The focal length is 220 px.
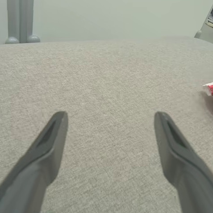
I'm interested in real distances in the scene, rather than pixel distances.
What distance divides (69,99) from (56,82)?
3.3 cm

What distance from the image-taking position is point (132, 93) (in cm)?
27.6

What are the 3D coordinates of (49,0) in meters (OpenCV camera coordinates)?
(-0.163, -0.304, 0.612)

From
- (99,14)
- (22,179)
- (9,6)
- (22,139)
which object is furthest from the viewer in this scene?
(99,14)

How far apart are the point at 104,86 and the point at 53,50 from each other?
0.124 m

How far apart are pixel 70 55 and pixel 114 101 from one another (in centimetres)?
12.6

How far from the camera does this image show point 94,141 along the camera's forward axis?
20.0 cm

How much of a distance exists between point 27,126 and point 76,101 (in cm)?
6.1

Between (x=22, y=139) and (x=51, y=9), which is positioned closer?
(x=22, y=139)

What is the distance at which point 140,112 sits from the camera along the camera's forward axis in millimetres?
249

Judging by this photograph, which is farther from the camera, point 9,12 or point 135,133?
point 9,12

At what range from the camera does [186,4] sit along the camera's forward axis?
38.74 inches

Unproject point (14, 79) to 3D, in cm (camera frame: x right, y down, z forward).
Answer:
(-10.4, -3.1, 24.6)

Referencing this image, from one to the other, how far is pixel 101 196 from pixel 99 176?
0.054 ft

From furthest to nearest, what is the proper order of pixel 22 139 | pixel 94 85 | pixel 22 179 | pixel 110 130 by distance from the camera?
pixel 94 85
pixel 110 130
pixel 22 139
pixel 22 179

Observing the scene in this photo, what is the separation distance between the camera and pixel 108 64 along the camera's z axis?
0.327m

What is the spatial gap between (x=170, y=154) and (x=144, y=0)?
86.7 centimetres

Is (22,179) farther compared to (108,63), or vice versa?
(108,63)

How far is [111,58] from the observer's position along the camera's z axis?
352mm

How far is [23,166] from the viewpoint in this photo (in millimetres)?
73

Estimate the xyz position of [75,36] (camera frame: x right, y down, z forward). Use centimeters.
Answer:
(-10.5, -24.2, 73.8)

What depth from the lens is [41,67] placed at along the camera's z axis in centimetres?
28.0

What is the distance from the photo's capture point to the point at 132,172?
0.185m
